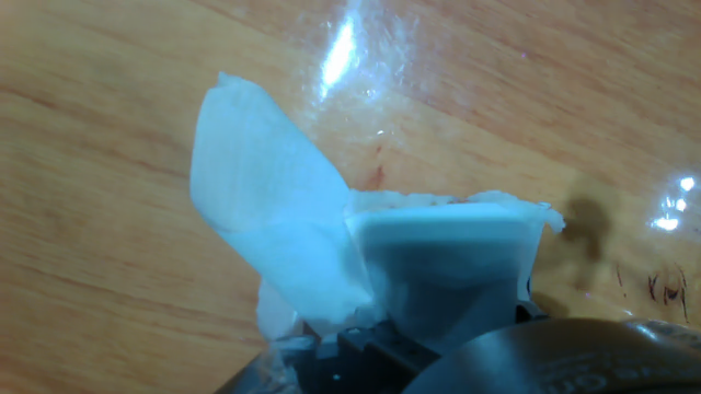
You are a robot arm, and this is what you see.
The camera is 0.281 m above the tabletop.
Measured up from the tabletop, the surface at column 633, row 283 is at 0.000 m.
